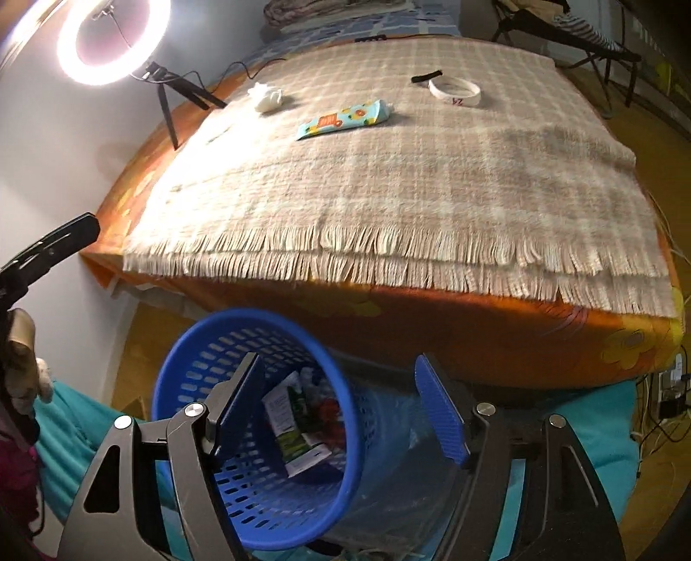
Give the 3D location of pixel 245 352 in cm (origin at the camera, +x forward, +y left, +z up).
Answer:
(33.0, 12.5, -8.7)

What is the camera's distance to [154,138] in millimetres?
576

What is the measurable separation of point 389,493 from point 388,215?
41.5cm

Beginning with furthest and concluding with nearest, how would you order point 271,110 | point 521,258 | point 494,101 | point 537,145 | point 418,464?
point 418,464 → point 271,110 → point 494,101 → point 537,145 → point 521,258

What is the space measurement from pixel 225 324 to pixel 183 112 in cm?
74.0

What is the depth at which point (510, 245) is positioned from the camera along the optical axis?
0.15 meters

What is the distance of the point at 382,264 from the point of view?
0.559ft

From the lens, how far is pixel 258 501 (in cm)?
24.2

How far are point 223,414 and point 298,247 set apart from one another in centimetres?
14.1

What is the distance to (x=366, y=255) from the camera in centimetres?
17.7

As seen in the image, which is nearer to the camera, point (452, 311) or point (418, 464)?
point (452, 311)

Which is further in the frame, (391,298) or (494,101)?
(494,101)

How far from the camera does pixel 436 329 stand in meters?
0.20

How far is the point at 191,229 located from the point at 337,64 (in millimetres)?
370

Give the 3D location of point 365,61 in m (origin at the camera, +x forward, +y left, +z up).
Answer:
(0.322, -0.042, 0.375)

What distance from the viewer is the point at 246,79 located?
0.46m

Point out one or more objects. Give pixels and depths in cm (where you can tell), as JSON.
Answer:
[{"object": "basket", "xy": [258, 431], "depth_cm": 38.8}, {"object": "ring light", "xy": [101, 41]}]

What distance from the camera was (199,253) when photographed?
0.753 feet
